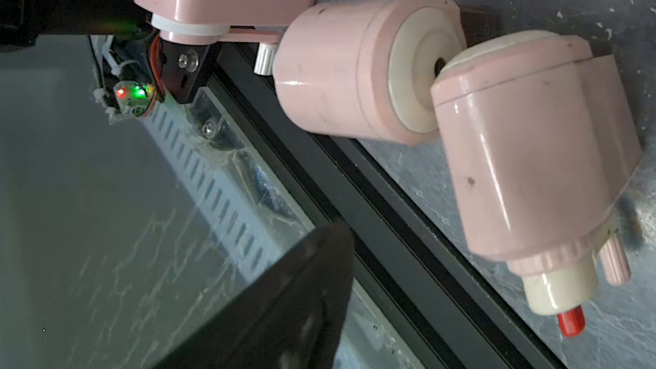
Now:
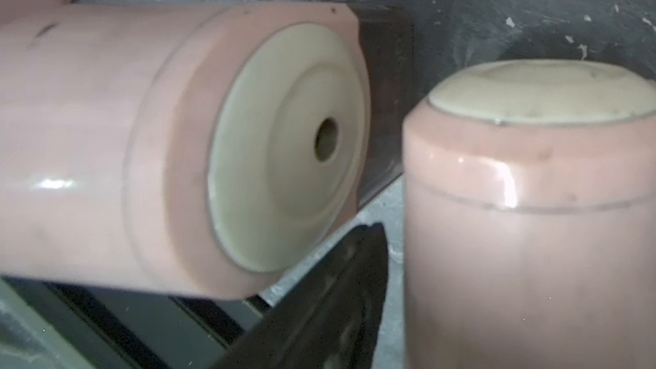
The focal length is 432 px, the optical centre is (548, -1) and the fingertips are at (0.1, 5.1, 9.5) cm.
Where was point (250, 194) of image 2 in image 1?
[406, 92]
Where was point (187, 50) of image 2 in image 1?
[377, 19]
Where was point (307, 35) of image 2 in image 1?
[430, 13]
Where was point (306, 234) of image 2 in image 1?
[432, 118]
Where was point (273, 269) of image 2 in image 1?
[419, 136]
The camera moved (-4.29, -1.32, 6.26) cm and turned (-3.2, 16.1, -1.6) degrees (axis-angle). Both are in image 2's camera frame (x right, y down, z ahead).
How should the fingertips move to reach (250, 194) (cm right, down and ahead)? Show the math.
In image 1: (406, 92)
Lens distortion: small
Without the rotation = (406, 92) rotated by (3.2, -16.1, 1.6) degrees = (253, 72)
Shift in y = 72 - 194 = -122 px
Pixels from centre = 72 - (-1) = 73 px
Depth = (focal length · move down - pixels from centre · move ahead) / shift = (432 · (-1.32) - 73 · 6.26) / (-122) = (-570.24 - 456.98) / (-122) = -1027.22 / (-122) = 8.4 cm
Right of the camera ≈ -5.8 cm
Down from the camera ≈ 3.6 cm
Offset = (right, down, depth) - fingertips = (-5.8, 3.6, 8.4) - (0.1, 5.1, 9.5) = (-5.9, -1.5, -1.1) cm
Between the fingers? no
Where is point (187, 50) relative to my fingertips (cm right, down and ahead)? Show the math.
In image 1: (377, 19)
Lens distortion: small
Without the rotation = (377, 19) rotated by (3.2, -16.1, 1.6) degrees = (214, -11)
Shift in y = -11 - 50 = -61 px
Pixels from centre = -11 - (-1) = -10 px
Depth = (focal length · move down - pixels from centre · move ahead) / shift = (432 · (-1.32) - (-10) · 6.26) / (-61) = (-570.24 - (-62.6)) / (-61) = -507.64 / (-61) = 8.3 cm
Right of the camera = (x - centre x) · depth / focal length = (187 - 548) · 8.3 / 432 = -6.9 cm
Down from the camera = (y - centre y) · depth / focal length = (50 - (-1)) · 8.3 / 432 = 1.0 cm
Offset = (right, down, depth) - fingertips = (-6.9, 1.0, 8.3) - (0.1, 5.1, 9.5) = (-7.0, -4.1, -1.2) cm
Between the fingers? no
